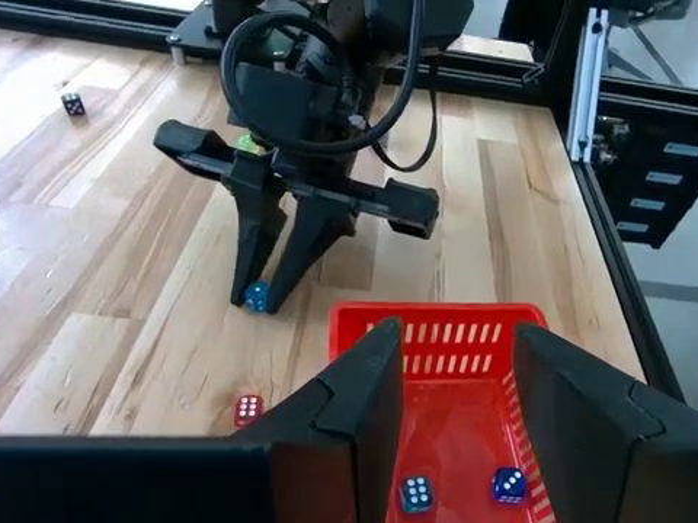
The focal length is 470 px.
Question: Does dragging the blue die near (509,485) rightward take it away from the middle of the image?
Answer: yes

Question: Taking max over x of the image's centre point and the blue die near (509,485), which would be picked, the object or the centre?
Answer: the object

